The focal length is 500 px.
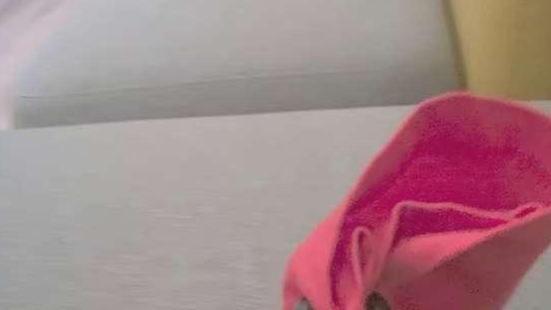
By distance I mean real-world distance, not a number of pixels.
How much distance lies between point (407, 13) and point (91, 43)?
0.397 m

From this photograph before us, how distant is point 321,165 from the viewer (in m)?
0.358

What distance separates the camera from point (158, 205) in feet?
1.143

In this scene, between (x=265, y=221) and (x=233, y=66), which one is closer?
(x=265, y=221)

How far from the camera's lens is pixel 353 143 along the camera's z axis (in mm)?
379

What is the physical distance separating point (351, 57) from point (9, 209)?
1.229 feet

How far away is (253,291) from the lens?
10.50 inches

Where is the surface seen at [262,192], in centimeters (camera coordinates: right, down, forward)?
(-0.8, 2.5, 34.0)

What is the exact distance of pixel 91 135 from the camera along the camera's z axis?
1.510 ft

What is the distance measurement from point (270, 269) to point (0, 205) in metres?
0.228

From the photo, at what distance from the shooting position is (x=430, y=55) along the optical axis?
1.940 ft

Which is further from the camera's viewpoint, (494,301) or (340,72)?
(340,72)

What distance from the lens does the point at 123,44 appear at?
0.676m

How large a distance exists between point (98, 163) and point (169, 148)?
56mm

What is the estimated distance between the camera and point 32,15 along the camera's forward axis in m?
2.087

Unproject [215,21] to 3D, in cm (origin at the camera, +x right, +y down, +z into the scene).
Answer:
(-7.0, -15.7, 66.6)

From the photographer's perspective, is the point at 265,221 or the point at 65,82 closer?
the point at 265,221

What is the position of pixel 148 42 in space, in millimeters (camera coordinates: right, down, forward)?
(-151, -130, 664)

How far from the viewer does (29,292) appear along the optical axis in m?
0.300

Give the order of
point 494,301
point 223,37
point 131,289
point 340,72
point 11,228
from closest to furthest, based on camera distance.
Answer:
point 494,301 < point 131,289 < point 11,228 < point 340,72 < point 223,37

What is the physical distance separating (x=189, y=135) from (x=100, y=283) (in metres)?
0.165

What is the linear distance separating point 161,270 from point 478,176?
21.5 cm

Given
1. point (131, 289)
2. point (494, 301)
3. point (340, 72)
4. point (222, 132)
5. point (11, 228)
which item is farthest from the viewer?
point (340, 72)
